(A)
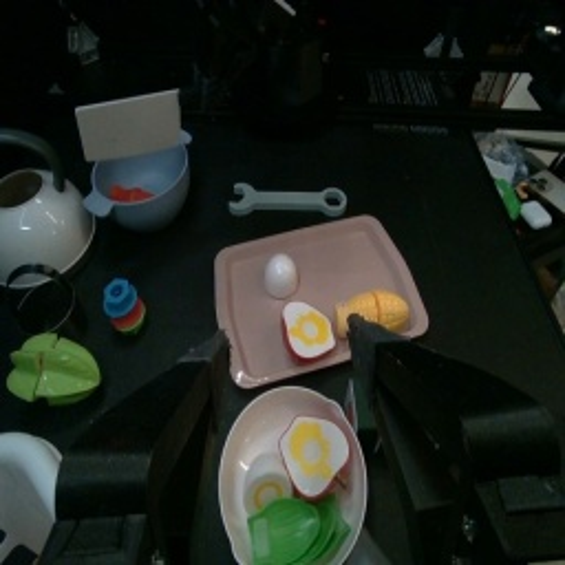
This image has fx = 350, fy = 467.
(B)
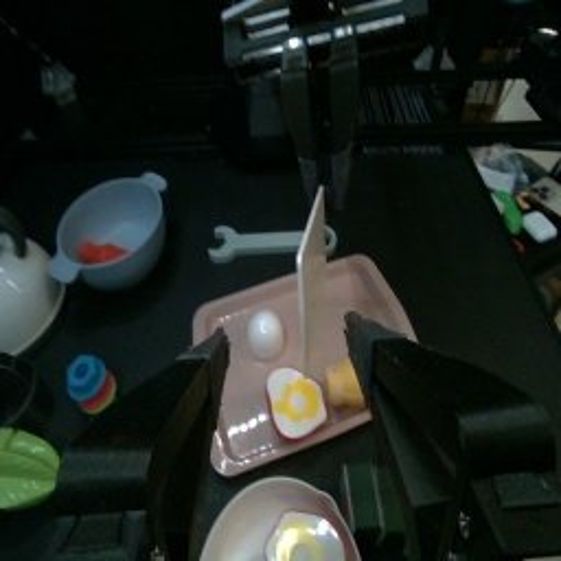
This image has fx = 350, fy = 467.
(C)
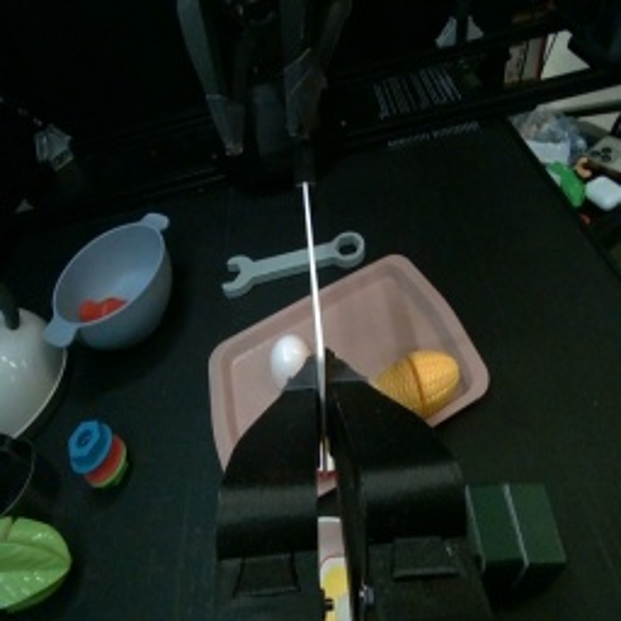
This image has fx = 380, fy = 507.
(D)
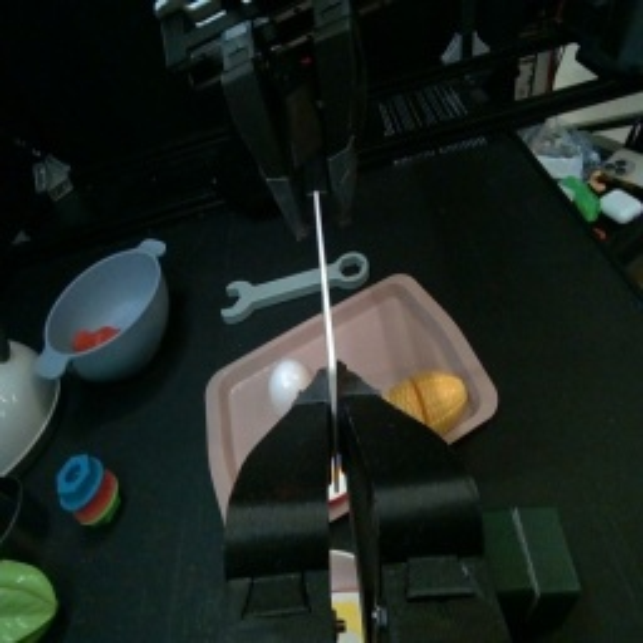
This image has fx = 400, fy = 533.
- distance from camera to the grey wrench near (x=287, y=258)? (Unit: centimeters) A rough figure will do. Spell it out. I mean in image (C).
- forty-four centimetres
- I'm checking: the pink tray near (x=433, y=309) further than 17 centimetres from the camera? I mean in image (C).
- yes
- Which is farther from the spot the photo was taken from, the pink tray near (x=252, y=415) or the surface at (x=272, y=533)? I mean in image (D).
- the pink tray near (x=252, y=415)
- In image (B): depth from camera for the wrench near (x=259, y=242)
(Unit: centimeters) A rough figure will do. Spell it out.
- forty-five centimetres
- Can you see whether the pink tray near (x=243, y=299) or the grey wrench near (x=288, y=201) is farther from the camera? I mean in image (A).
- the grey wrench
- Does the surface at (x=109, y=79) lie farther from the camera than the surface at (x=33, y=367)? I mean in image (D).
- yes
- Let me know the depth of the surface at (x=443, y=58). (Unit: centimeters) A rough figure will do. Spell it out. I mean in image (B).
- seventy-six centimetres
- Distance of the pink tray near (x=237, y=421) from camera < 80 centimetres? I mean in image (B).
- yes
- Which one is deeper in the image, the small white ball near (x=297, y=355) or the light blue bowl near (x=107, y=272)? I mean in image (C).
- the light blue bowl
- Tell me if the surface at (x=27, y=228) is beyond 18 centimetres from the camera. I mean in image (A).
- yes
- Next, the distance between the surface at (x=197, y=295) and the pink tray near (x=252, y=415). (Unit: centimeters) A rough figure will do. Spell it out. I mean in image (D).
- seventeen centimetres
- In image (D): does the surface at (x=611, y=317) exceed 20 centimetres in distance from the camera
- yes
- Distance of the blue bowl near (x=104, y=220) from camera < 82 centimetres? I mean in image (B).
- yes
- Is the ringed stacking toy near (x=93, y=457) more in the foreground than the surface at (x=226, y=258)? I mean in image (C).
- yes
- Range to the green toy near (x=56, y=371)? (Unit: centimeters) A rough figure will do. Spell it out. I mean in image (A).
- thirty-two centimetres
